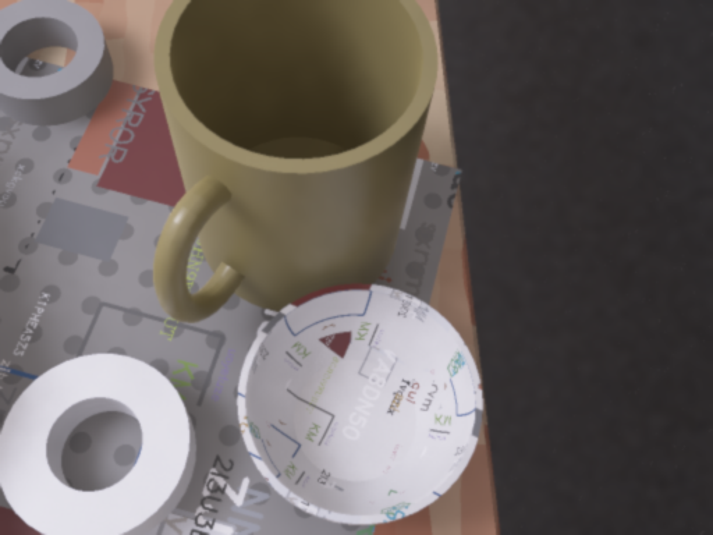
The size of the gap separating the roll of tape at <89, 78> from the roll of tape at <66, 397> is 11.4cm.
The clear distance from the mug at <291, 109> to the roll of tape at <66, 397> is 2.2cm.
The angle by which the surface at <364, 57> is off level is 90°.
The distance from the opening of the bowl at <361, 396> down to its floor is 3.1cm.
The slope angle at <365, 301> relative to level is 78°.
